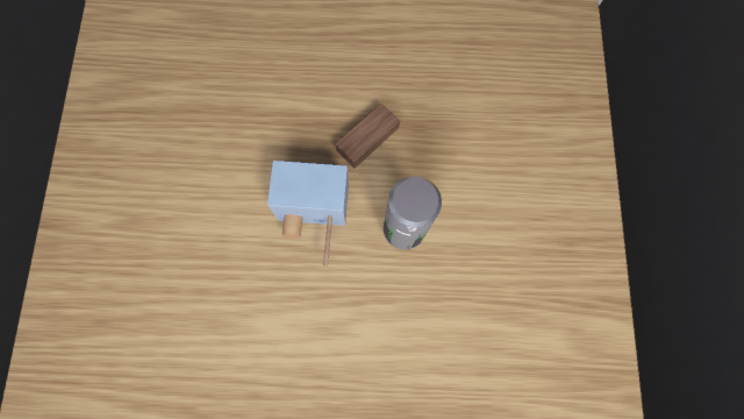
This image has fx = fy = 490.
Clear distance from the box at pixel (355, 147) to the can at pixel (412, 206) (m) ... 0.07 meters
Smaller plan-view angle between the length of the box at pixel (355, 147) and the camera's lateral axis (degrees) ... 44°
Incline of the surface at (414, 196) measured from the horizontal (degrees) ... 0°
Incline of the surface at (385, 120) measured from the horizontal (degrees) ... 0°
